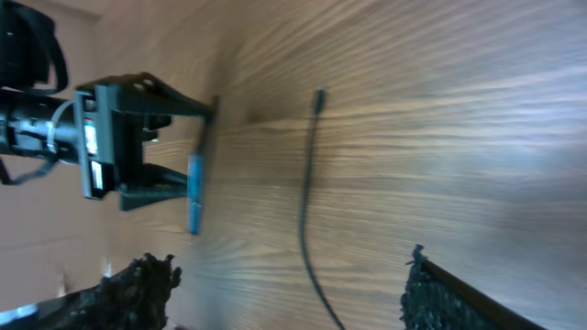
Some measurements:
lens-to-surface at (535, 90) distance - 0.21 m
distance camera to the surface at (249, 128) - 0.41 m
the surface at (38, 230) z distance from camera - 0.76 m
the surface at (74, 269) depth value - 0.81 m
